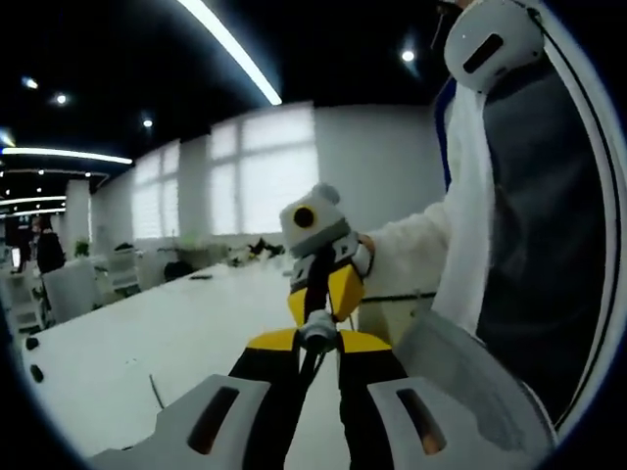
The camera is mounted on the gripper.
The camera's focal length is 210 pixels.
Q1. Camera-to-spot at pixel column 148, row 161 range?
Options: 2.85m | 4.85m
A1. 2.85m

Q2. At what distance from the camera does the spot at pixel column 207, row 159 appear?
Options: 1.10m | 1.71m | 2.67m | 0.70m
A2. 2.67m

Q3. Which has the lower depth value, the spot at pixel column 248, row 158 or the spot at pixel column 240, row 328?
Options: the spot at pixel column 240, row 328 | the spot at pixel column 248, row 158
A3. the spot at pixel column 240, row 328

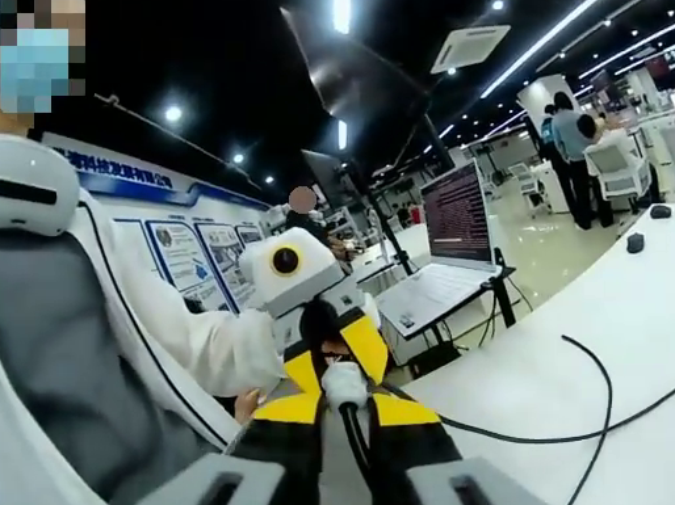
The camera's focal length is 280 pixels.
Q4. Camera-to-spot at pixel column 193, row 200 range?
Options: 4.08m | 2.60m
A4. 2.60m

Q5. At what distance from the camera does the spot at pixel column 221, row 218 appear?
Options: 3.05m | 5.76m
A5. 3.05m

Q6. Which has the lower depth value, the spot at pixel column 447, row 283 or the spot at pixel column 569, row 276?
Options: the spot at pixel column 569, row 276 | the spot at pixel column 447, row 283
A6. the spot at pixel column 447, row 283

